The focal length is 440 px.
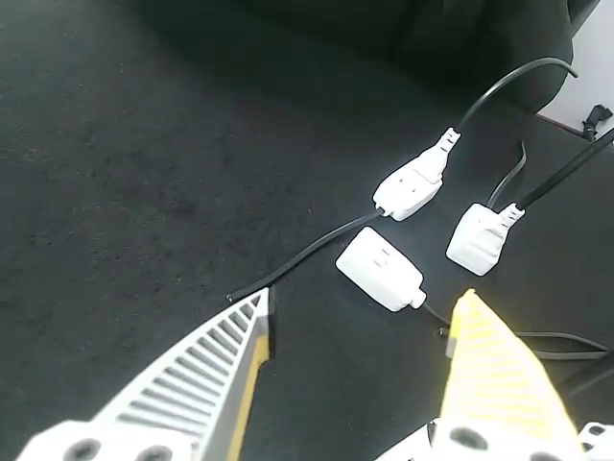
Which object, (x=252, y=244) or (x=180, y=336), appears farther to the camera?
(x=252, y=244)

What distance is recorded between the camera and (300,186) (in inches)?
12.29

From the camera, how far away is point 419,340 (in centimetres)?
26.3

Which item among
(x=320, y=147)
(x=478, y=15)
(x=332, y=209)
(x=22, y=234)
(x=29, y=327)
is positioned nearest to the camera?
(x=29, y=327)

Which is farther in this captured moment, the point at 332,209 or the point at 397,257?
the point at 332,209

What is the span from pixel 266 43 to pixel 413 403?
326mm

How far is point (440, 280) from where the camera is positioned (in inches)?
11.47

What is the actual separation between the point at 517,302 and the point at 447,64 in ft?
0.807

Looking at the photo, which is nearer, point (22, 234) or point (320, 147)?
point (22, 234)

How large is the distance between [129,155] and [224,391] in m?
0.243

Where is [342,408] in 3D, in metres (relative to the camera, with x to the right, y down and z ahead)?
(0.024, 0.096, 0.230)

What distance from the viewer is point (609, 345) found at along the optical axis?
0.291 m

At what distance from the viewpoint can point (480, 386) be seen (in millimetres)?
89

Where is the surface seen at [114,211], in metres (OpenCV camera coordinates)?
(-0.112, -0.009, 0.268)

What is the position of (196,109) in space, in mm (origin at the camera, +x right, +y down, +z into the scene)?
(-77, -89, 335)

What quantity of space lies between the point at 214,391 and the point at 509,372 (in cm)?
6.1

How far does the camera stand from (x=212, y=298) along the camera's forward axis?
25.0 cm

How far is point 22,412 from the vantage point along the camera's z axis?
0.199m

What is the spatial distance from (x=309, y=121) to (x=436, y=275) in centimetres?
15.7

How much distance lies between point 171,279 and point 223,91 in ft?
0.568

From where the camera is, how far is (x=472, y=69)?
42.3 cm

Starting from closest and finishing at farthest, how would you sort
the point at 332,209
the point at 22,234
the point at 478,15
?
1. the point at 22,234
2. the point at 332,209
3. the point at 478,15

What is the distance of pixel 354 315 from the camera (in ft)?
0.861
